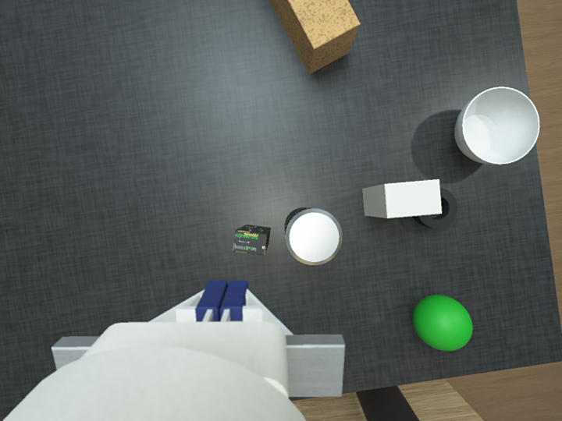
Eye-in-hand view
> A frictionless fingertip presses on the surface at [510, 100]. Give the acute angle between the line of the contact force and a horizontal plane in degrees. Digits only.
15
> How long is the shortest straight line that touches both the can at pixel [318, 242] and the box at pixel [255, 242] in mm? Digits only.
19
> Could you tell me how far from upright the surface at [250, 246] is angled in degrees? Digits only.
90
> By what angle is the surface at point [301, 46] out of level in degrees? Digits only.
90
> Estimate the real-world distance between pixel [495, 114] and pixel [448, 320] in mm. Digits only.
277
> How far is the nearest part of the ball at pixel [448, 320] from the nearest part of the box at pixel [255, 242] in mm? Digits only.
209
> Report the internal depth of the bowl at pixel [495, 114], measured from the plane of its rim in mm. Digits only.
41
